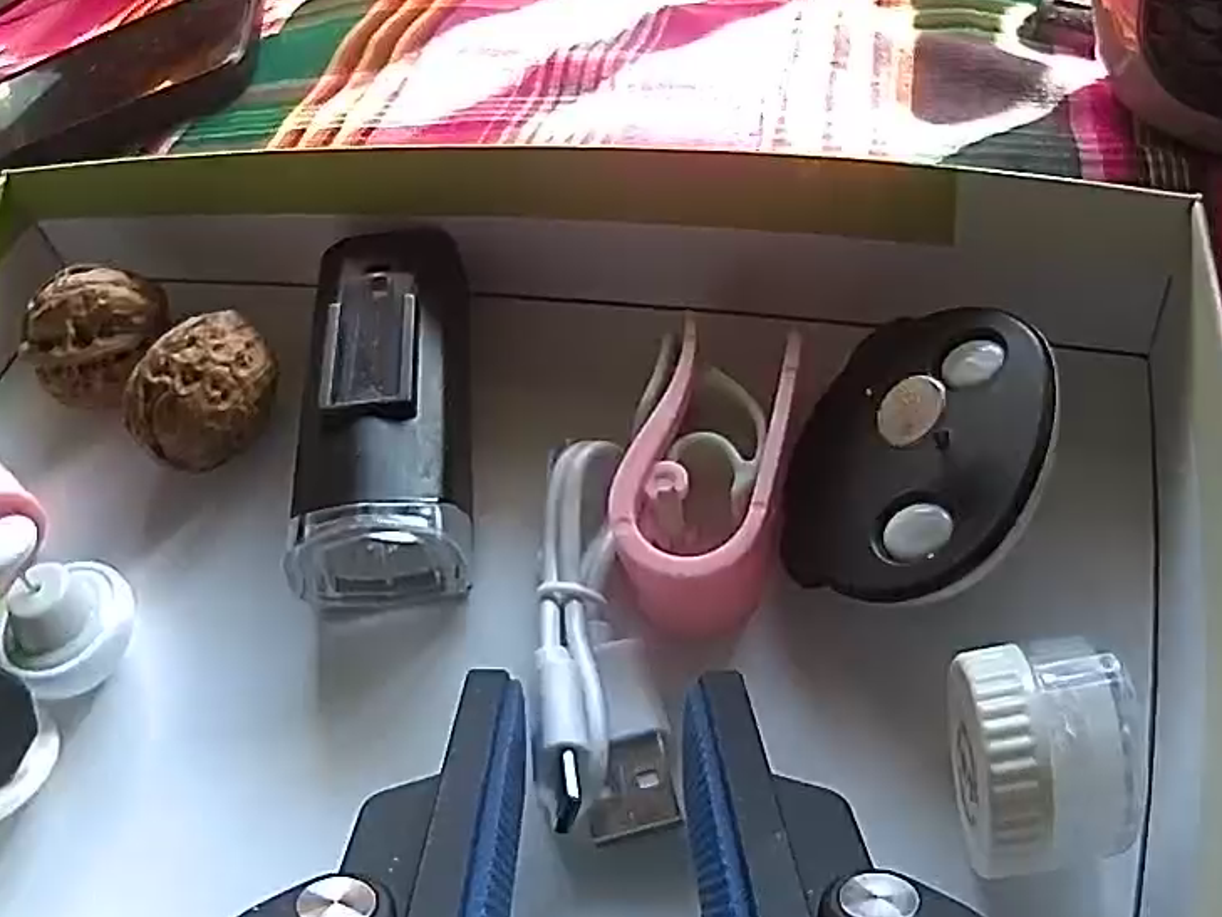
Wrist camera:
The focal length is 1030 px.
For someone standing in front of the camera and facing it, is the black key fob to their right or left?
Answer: Left
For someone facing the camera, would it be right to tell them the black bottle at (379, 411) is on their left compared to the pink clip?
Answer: No
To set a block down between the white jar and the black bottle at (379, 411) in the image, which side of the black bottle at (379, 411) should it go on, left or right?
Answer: Right
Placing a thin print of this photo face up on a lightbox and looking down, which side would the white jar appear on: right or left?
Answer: Right
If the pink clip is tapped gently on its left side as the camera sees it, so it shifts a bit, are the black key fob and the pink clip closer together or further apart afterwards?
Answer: Closer together
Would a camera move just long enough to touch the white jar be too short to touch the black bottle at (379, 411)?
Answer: Yes
